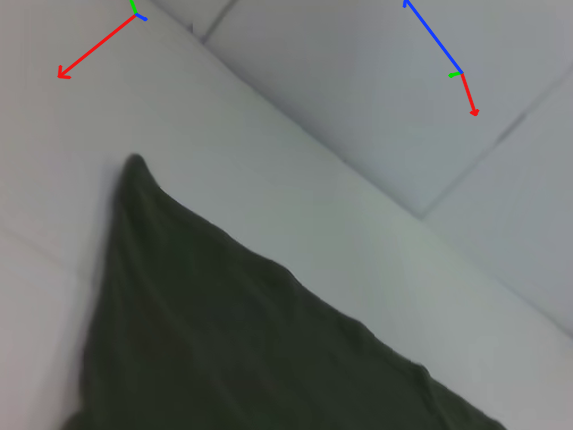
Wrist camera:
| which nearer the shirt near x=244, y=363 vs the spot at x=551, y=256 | the shirt near x=244, y=363 |
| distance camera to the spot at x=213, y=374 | 32.6 centimeters |
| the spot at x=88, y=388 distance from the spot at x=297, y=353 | 17.0 centimeters |
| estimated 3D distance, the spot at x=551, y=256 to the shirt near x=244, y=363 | 79.6 centimeters |
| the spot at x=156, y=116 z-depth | 54.5 centimeters |
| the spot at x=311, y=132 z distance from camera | 89.9 centimeters |
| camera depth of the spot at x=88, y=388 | 25.9 centimeters |
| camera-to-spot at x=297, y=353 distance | 40.8 centimeters |
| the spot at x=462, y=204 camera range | 97.7 centimeters |
